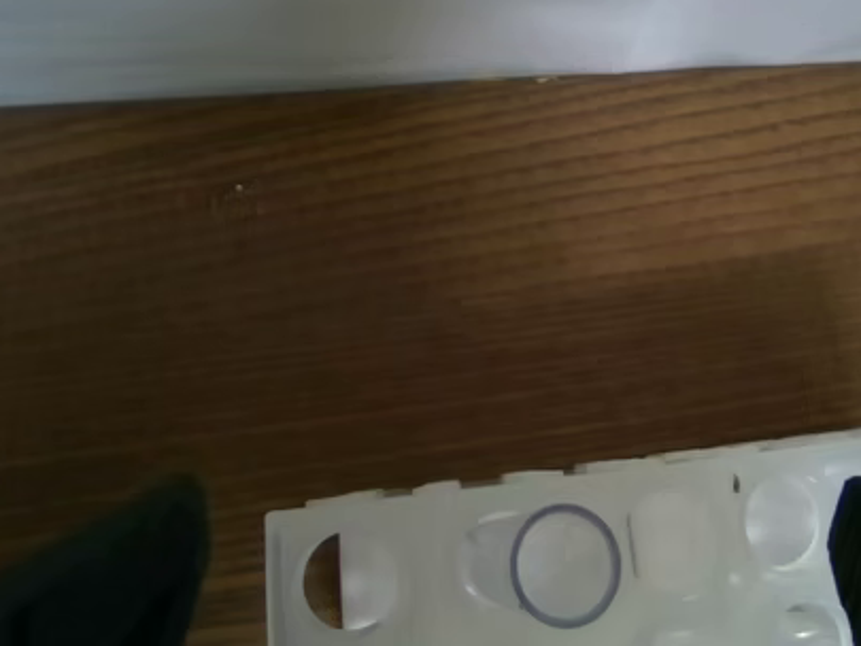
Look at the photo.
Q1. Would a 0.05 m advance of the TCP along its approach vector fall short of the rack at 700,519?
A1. no

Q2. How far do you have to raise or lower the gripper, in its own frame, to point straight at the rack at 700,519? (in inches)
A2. It's 1.2 in down in the gripper's frame.

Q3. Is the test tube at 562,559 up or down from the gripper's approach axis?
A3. You'd move down.

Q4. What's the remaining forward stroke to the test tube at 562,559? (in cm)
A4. Estimated 2.3 cm.

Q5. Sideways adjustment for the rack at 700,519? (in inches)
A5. 1.4 in right, more or less.

